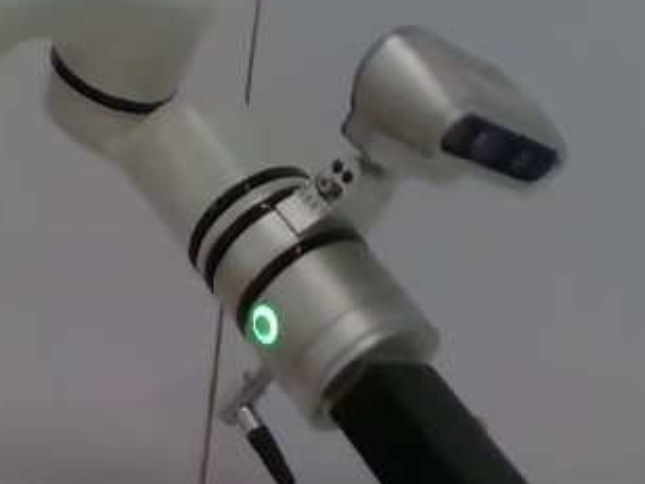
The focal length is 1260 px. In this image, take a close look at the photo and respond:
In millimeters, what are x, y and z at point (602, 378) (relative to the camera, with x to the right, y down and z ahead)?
(187, 91, 887)

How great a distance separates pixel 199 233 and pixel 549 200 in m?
0.387

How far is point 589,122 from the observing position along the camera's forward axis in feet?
2.766

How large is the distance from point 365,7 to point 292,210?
12.57 inches

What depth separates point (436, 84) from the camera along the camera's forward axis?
49.0 cm

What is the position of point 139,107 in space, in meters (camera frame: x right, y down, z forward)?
(-0.077, -0.057, 0.531)

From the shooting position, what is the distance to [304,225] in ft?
1.662

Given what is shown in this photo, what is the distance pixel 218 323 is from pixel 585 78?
11.19 inches

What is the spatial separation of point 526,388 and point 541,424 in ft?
0.092

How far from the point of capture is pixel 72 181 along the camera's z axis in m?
0.790

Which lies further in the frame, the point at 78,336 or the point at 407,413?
the point at 78,336

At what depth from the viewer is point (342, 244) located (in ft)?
1.668

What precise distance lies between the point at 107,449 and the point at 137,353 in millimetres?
69

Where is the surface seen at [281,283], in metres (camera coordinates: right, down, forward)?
(-0.016, 0.016, 0.498)

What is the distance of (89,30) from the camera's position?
0.492m

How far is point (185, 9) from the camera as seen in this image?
507 mm

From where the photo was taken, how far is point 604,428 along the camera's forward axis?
0.896 metres

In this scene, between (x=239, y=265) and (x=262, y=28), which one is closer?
(x=239, y=265)

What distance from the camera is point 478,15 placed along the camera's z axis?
0.812 metres

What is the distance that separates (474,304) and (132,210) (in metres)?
0.236
